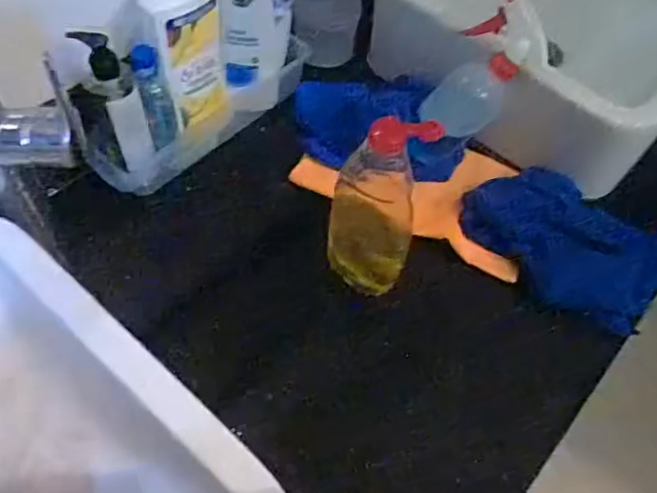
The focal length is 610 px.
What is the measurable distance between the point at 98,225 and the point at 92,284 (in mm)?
67

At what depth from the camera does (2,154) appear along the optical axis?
461mm

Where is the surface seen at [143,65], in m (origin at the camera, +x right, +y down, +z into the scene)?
(-0.186, -0.181, 0.606)

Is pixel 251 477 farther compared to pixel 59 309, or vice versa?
pixel 59 309

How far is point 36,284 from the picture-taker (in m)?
0.467

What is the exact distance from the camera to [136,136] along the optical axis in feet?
2.125

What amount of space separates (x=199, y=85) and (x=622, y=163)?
0.518 m

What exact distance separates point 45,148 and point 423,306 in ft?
1.420

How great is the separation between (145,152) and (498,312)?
0.431m

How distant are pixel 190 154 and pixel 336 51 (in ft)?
0.806

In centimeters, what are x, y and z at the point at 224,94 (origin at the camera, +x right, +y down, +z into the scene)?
(-12.3, -17.9, 71.5)

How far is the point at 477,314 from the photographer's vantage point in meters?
0.684

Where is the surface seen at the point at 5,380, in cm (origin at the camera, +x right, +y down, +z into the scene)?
(-27.5, 11.4, 51.6)

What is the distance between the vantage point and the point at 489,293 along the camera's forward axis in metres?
0.674

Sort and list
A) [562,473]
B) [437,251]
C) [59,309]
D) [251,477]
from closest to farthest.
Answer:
1. [251,477]
2. [59,309]
3. [562,473]
4. [437,251]

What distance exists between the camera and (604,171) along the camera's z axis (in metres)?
0.782

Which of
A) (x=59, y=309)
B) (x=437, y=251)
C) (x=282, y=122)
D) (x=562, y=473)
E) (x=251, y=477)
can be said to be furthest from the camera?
(x=282, y=122)

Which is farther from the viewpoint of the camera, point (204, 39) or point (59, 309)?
point (204, 39)

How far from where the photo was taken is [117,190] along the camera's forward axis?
0.673m

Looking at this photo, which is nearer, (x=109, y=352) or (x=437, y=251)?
(x=109, y=352)

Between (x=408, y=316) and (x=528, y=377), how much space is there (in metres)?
0.148

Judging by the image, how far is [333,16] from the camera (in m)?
0.791

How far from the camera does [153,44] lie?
60.1 cm
